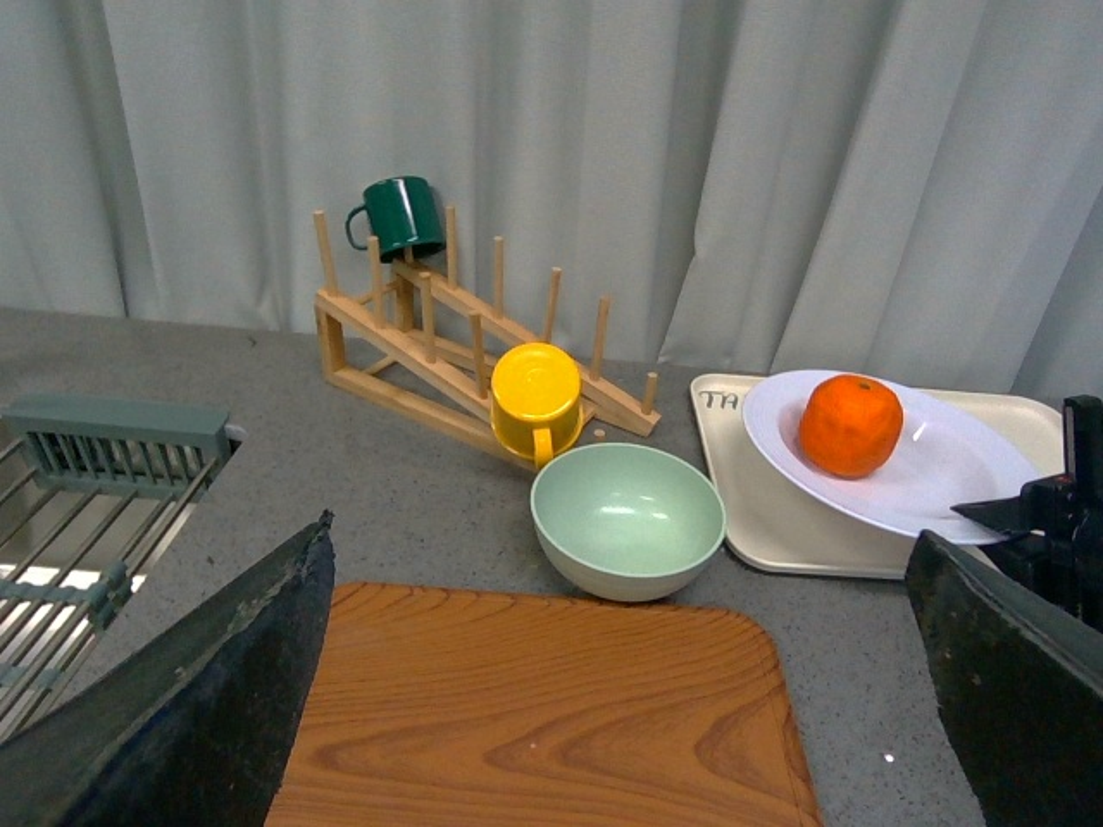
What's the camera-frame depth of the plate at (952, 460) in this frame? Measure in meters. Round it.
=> 0.60
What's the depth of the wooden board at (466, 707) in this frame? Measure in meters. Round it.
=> 0.39
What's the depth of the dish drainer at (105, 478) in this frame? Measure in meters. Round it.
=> 0.64
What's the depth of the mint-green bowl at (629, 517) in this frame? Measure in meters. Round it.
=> 0.53
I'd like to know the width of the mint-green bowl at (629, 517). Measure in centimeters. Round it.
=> 13
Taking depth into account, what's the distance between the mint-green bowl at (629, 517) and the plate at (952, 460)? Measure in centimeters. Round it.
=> 30
